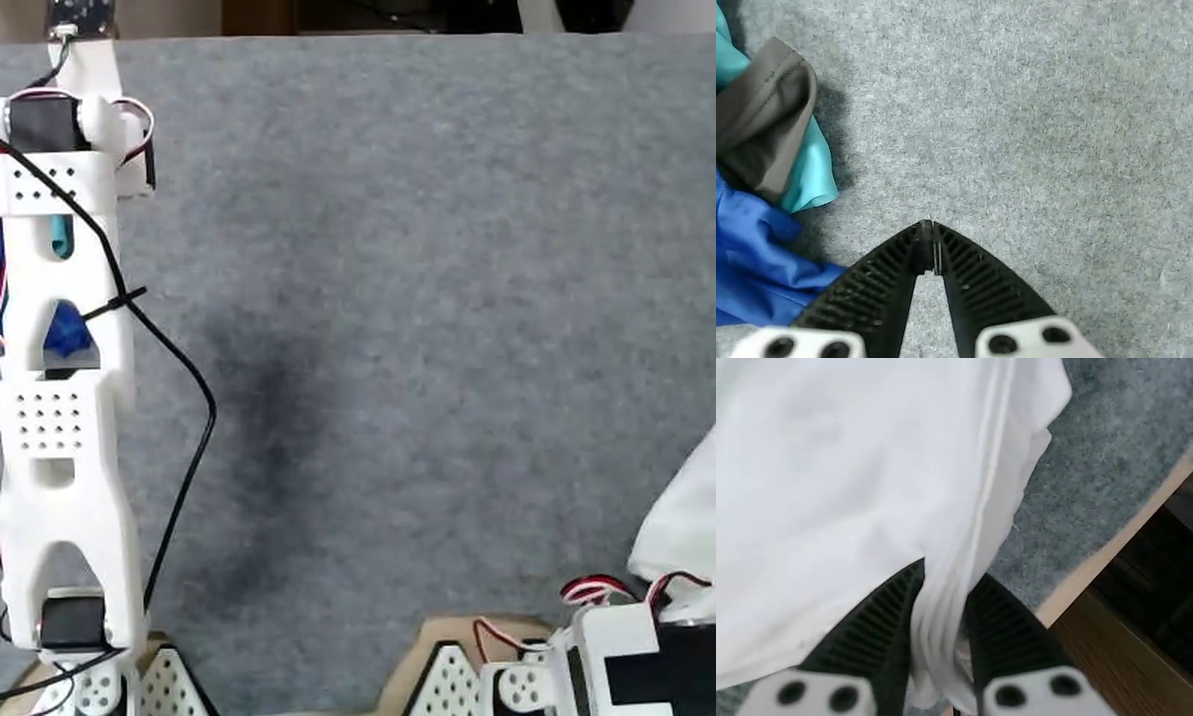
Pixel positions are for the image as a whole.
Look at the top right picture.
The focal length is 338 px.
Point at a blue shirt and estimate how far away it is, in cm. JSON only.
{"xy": [754, 261], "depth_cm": 17.8}
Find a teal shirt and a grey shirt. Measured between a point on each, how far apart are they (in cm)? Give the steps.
Teal shirt: pixel (813, 171), depth ≈ 19.4 cm
Grey shirt: pixel (760, 119), depth ≈ 18.2 cm
Difference in the image plane ≈ 3.6 cm
Depth difference = 19.4 − 18.2 = 1.2 cm
Straight-line distance = √(difference in the image plane² + depth difference²) = √(3.6² + 1.2²) = 3.8 cm
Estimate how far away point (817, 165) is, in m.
0.195
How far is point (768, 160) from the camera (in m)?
0.188
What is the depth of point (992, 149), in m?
0.212
